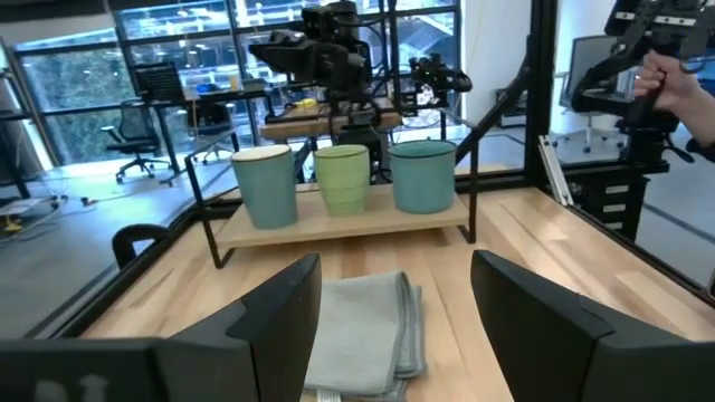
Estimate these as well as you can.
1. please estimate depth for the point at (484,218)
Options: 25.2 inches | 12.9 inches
25.2 inches
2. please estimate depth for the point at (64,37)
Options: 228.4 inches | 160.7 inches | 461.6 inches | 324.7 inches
160.7 inches
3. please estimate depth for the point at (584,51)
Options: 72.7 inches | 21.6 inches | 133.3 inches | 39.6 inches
133.3 inches
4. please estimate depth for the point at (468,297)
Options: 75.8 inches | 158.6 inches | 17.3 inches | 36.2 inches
17.3 inches
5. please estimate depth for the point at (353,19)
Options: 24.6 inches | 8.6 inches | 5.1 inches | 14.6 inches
24.6 inches
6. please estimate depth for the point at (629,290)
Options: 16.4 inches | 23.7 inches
16.4 inches
